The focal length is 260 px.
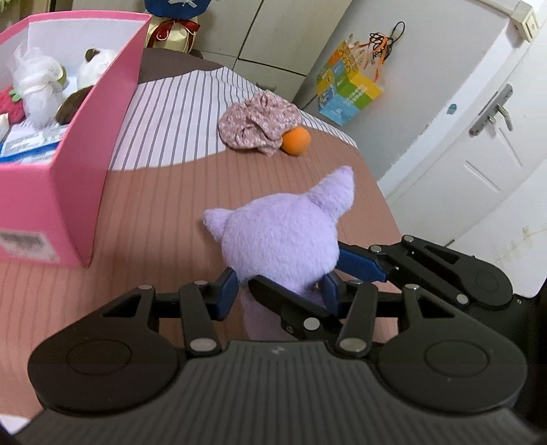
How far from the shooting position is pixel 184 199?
0.230 meters

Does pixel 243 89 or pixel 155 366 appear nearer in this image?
pixel 155 366

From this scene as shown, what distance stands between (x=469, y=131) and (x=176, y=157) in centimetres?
79.4

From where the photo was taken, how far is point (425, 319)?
0.065 m

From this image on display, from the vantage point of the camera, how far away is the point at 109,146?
20.1 cm

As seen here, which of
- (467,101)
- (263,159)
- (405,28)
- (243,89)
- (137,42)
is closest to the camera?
(137,42)

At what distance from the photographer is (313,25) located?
0.844 m

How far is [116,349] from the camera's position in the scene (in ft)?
0.170

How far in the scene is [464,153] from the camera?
661 mm

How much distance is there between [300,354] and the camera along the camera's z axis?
0.187ft

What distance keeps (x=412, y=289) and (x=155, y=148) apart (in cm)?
26.5

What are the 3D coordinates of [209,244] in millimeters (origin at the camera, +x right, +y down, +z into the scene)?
(-57, 29, 214)

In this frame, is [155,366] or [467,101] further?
[467,101]

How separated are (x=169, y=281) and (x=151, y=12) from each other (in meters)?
0.696

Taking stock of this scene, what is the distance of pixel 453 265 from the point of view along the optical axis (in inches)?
4.90

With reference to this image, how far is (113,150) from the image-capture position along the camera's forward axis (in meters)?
0.223

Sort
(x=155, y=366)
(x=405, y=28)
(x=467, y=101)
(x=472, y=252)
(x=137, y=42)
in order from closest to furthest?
(x=155, y=366)
(x=137, y=42)
(x=467, y=101)
(x=405, y=28)
(x=472, y=252)

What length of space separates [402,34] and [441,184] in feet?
1.783

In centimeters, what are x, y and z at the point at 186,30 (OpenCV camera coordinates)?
(-26.0, -52.3, 57.2)

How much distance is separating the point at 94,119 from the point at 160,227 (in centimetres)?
10.7

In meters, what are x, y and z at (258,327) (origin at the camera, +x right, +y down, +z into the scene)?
(-0.009, 0.064, 0.131)

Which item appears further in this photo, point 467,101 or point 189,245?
point 467,101

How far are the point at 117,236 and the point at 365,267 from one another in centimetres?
18.7
